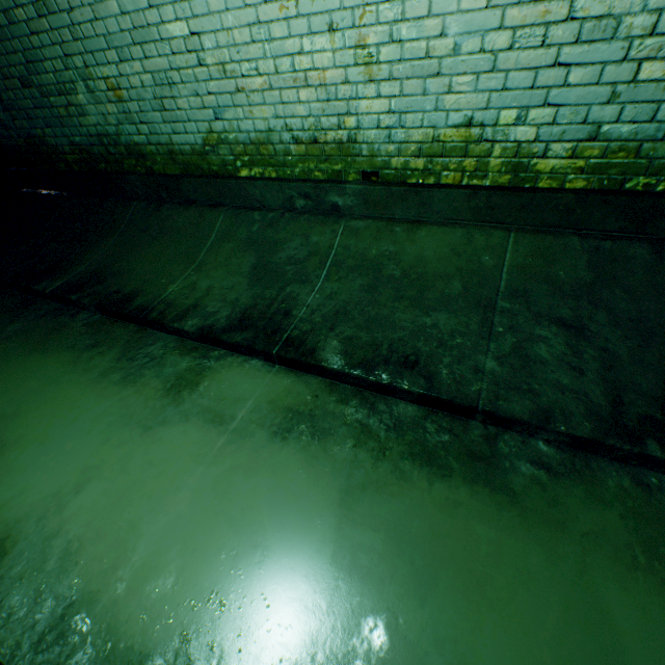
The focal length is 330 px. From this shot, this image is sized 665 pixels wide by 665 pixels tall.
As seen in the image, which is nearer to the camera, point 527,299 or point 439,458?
point 439,458

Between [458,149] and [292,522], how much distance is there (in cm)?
248

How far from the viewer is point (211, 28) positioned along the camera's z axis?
2428 mm

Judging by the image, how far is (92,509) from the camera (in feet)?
5.37

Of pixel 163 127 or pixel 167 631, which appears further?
pixel 163 127

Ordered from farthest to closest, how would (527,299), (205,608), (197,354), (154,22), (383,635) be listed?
(154,22), (197,354), (527,299), (205,608), (383,635)

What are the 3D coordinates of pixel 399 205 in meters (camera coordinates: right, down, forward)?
(0.52, -0.99, 2.59)

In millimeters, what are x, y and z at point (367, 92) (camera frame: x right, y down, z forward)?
(239, -1646, 2285)

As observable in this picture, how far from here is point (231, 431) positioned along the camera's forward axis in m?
1.89

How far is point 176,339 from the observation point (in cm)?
257

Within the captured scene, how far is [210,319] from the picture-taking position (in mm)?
2488

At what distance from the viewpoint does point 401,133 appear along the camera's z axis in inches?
92.9

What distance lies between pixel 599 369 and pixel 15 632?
2869 millimetres

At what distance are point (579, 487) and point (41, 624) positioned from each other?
7.56ft

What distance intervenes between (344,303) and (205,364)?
107 centimetres

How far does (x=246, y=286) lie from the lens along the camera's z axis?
2.70m

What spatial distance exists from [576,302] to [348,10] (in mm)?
2263

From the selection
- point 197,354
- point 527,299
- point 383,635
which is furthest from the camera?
point 197,354

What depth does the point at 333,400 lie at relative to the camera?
1.98 m

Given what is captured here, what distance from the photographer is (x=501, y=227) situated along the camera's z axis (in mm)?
2365

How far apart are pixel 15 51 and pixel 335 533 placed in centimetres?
517

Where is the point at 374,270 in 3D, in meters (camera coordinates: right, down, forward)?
(0.32, -0.46, 2.50)

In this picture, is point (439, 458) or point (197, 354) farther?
point (197, 354)
